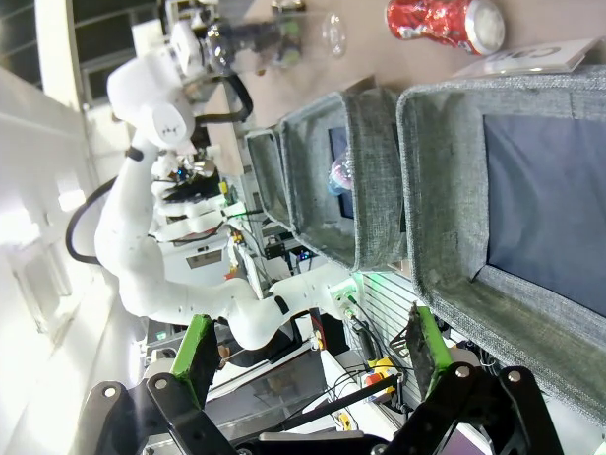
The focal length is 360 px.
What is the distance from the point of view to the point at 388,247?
42.2 centimetres

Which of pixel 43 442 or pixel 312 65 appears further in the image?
pixel 43 442

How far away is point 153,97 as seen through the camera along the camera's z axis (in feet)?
1.70

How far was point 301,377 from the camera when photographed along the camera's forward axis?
4552mm

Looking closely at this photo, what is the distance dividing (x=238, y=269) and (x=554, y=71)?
10.444 feet

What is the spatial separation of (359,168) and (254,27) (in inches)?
11.56

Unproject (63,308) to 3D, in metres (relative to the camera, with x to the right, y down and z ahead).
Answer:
(-2.122, 0.706, 2.620)

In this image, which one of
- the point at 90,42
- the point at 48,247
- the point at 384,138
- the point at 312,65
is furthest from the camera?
the point at 90,42

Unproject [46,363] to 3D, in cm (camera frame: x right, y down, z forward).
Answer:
(-185.1, 97.0, 198.0)

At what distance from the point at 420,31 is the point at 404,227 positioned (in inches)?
8.84

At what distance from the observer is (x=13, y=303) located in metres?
1.85

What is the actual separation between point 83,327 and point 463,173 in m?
3.50

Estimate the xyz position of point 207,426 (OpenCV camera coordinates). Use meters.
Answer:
(-0.025, 0.052, 0.081)

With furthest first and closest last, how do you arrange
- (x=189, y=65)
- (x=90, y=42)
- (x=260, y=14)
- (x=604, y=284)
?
(x=90, y=42)
(x=260, y=14)
(x=189, y=65)
(x=604, y=284)

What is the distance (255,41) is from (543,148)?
0.43 metres

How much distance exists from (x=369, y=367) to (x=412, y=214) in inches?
30.75

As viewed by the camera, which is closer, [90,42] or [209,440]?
[209,440]

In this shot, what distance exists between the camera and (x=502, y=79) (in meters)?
0.20

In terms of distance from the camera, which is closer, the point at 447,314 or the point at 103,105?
the point at 447,314

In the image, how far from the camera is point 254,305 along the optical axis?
3.144ft

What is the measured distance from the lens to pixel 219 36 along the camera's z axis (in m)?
0.47

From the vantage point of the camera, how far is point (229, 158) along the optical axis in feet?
8.51

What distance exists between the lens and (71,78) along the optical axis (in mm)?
4182
